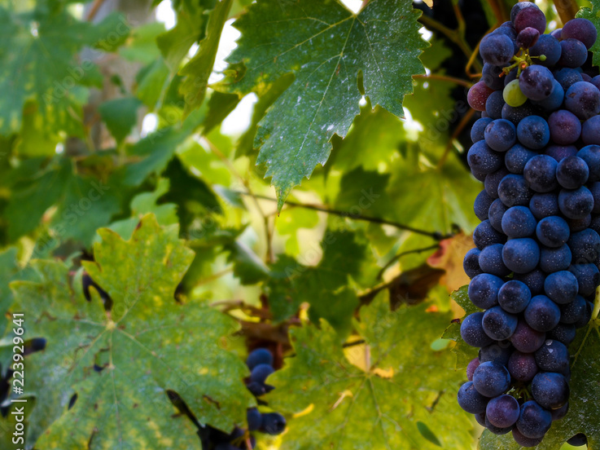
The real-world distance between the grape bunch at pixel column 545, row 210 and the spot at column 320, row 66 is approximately 18 centimeters.
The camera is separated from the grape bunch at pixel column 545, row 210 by 35 centimeters.
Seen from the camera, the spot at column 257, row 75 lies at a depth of 47 centimeters.
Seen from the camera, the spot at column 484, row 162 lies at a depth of 37 centimeters.
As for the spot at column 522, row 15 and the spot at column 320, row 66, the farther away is the spot at column 320, row 66.
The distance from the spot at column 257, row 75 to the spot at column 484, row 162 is 18 centimeters.
